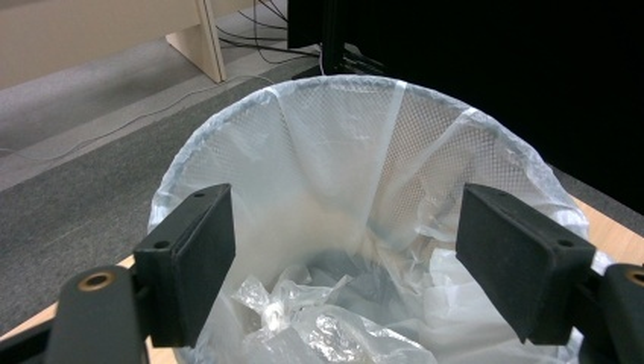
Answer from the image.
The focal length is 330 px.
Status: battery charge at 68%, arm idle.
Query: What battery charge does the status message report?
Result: 68%
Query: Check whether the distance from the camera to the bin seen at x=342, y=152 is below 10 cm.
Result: no
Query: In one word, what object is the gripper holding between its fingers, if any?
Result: Nothing
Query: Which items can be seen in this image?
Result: Lined mesh bin, clear plastic, cables, gripper fingers
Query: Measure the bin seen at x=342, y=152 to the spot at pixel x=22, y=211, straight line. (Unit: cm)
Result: 142.1
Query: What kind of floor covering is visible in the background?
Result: Grey carpet
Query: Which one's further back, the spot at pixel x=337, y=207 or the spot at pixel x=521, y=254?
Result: spot at pixel x=337, y=207
